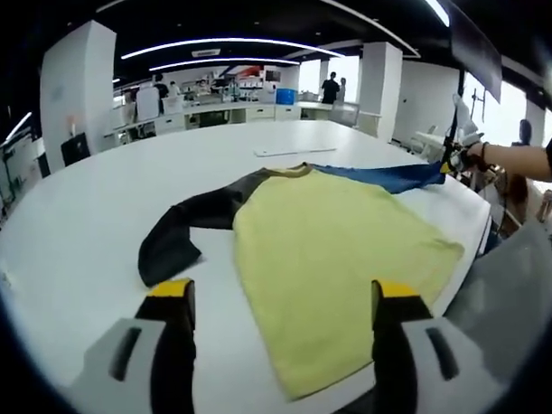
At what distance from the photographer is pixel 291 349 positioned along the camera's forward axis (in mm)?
148

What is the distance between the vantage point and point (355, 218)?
12.59 inches

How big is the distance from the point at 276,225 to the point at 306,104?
3.276 m

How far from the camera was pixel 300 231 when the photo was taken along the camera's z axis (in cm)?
29.0

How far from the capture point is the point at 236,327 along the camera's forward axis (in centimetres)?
16.7

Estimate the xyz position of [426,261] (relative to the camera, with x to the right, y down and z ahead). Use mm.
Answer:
(241, 90, 226)

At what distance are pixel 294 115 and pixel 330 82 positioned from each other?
294.5 cm

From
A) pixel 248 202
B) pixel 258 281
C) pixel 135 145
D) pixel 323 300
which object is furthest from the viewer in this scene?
pixel 135 145

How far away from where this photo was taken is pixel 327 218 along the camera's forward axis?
319 millimetres

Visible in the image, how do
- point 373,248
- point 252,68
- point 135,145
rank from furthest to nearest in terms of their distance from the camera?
1. point 252,68
2. point 135,145
3. point 373,248

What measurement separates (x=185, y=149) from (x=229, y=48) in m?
6.465

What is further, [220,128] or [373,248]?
[220,128]

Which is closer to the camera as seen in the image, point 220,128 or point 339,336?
point 339,336

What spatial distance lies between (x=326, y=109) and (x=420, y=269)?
3147 mm

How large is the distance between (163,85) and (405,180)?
4690 mm

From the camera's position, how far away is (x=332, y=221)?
311 mm

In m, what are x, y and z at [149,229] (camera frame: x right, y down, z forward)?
(-0.224, 0.040, 0.282)

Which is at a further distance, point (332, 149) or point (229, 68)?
point (229, 68)

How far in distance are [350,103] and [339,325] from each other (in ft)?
10.080

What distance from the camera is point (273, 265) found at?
0.238 meters

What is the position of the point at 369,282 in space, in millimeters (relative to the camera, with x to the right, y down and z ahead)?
(119, 98, 211)

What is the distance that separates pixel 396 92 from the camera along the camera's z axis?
3.350 m

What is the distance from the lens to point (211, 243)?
0.880 ft
